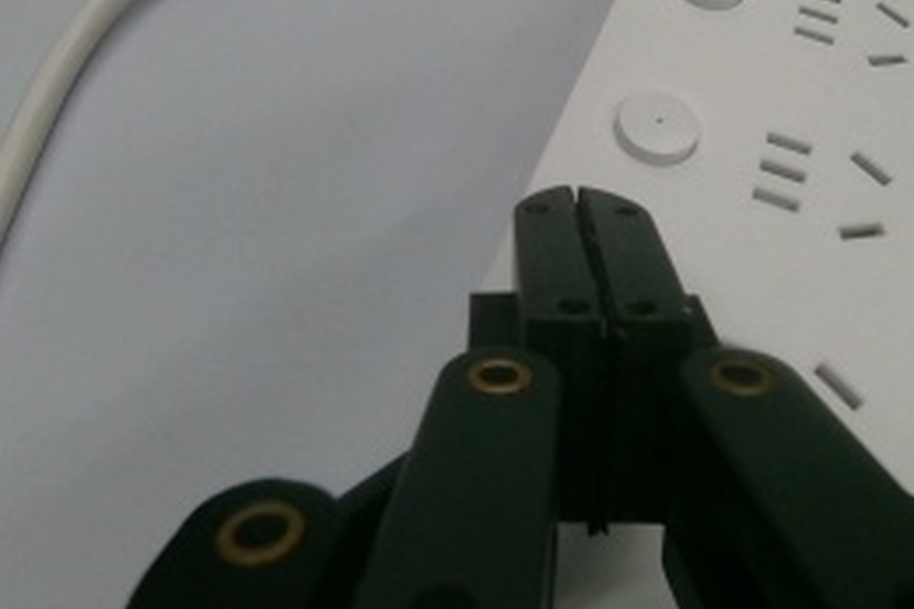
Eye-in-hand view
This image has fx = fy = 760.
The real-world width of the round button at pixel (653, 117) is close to 1.4 cm.
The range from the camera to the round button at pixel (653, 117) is 13.3 cm.
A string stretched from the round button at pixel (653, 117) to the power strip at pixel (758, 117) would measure 2.0 cm.
